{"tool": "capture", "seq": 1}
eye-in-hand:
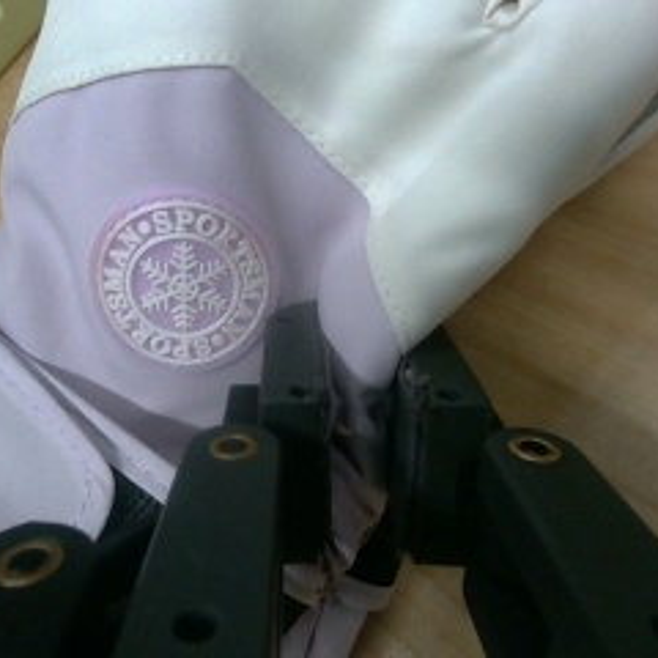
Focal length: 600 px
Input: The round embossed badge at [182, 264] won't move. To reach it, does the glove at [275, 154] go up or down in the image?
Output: down
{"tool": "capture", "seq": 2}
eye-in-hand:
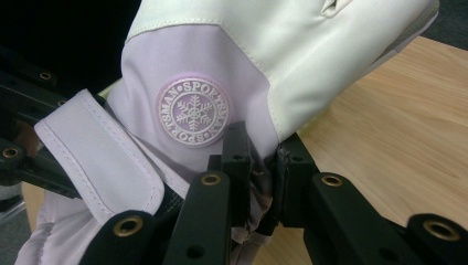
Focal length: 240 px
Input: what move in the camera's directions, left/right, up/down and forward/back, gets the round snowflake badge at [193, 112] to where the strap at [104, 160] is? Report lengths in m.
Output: 0.033 m left; 0.018 m down; 0.002 m back
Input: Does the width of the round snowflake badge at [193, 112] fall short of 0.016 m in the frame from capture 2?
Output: no
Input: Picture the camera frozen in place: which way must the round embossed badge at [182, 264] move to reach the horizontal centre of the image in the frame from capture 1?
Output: right
